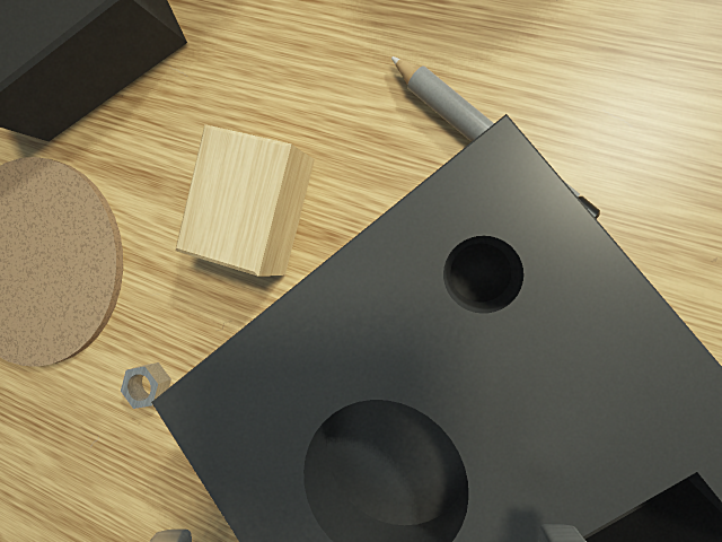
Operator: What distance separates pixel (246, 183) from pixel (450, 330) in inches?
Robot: 3.5
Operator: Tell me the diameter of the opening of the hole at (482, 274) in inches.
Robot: 0.7
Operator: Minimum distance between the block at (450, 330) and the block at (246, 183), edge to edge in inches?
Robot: 0.7
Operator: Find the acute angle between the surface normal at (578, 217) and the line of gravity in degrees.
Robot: 0
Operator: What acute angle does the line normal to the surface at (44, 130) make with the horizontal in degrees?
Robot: 0
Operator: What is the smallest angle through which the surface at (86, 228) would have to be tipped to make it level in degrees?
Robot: 0
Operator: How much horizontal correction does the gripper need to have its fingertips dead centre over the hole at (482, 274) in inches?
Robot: 2.2
